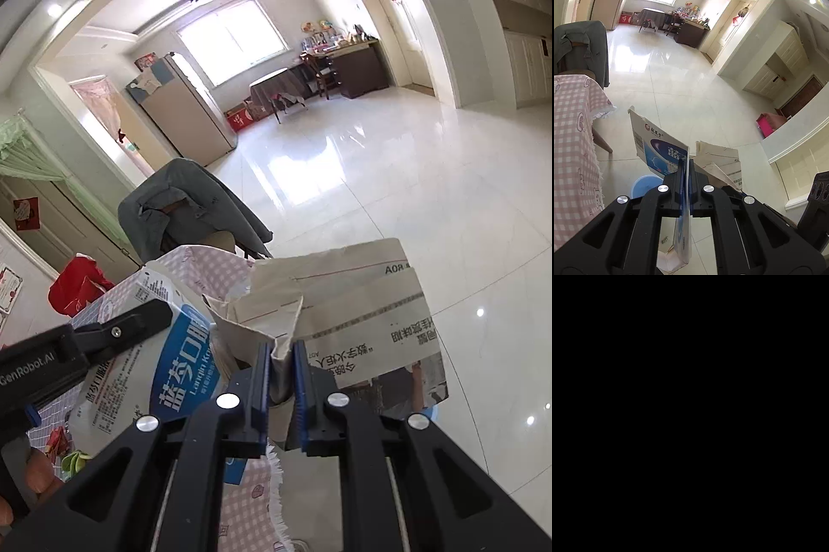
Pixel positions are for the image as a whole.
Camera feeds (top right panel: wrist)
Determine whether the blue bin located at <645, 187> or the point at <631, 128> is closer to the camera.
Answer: the blue bin located at <645, 187>
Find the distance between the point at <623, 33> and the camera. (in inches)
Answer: roughly 79.9 inches
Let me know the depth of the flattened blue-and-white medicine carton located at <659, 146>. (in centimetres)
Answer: roughly 14.3 centimetres
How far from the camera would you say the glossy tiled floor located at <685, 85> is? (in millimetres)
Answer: roughly 1792 millimetres
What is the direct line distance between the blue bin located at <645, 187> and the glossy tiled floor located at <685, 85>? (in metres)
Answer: roughly 1.510 metres
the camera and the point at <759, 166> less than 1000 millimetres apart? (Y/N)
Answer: N
